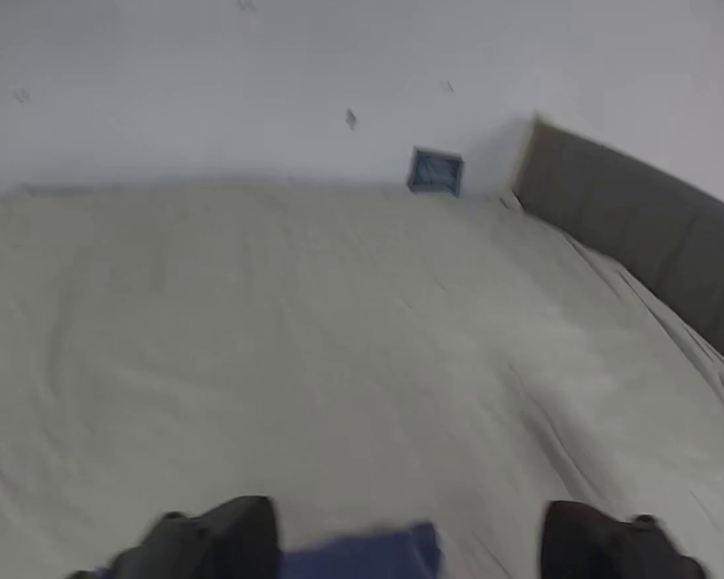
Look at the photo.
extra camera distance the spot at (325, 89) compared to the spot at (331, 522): 72 centimetres
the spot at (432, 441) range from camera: 34 centimetres
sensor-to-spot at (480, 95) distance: 109 centimetres
